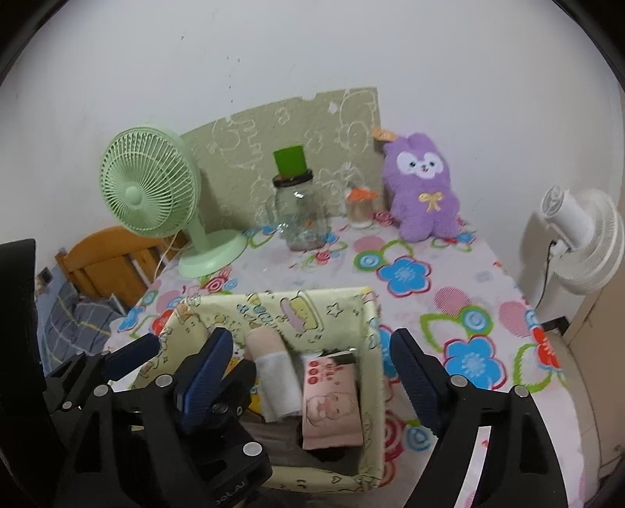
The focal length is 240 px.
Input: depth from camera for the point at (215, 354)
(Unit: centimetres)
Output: 9.1cm
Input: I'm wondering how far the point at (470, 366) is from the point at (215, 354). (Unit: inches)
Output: 9.6in
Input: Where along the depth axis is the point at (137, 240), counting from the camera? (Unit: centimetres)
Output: 60.3cm
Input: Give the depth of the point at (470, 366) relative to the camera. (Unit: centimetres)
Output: 19.8cm
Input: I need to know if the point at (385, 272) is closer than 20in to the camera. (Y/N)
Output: Y
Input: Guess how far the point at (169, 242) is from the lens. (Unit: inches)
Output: 23.1in
